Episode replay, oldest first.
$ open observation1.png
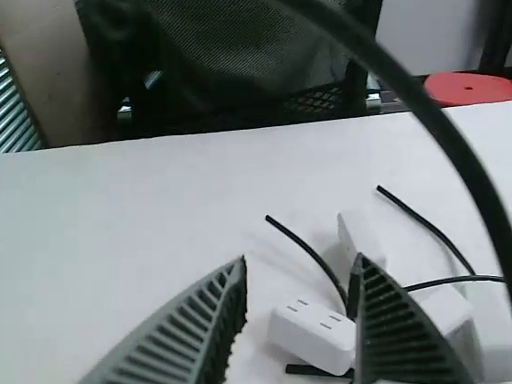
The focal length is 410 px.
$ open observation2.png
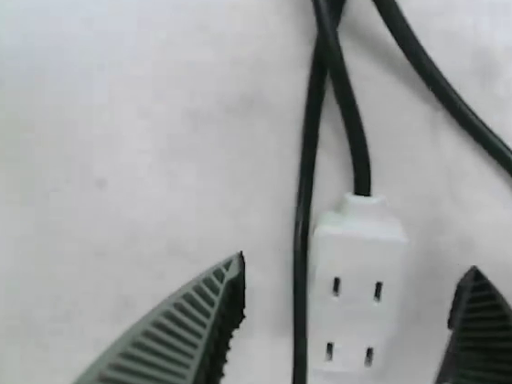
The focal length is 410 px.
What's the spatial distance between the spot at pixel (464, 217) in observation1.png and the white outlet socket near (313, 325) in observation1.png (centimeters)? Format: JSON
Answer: {"result_cm": 17.8}
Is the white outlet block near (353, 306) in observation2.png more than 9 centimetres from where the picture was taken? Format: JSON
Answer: {"result": true}
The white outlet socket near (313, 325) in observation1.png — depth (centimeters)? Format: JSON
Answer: {"result_cm": 22.3}
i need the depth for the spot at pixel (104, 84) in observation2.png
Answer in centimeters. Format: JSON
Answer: {"result_cm": 13.9}
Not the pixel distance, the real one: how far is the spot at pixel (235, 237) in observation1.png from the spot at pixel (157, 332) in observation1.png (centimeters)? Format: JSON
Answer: {"result_cm": 23.6}
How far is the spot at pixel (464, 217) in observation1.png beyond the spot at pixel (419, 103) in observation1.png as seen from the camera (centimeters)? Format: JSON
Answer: {"result_cm": 24.1}
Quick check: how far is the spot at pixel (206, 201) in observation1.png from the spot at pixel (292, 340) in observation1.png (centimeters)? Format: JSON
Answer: {"result_cm": 17.9}
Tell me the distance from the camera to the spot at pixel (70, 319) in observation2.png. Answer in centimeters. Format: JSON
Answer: {"result_cm": 16.6}
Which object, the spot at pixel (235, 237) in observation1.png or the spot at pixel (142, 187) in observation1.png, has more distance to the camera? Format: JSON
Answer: {"result": "spot at pixel (142, 187) in observation1.png"}
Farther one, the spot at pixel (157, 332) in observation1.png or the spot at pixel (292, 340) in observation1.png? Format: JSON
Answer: {"result": "spot at pixel (292, 340) in observation1.png"}
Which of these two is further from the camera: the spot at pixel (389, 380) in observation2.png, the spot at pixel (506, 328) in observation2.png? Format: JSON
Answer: {"result": "spot at pixel (389, 380) in observation2.png"}
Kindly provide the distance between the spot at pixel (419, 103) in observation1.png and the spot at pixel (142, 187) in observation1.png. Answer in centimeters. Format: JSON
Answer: {"result_cm": 35.5}
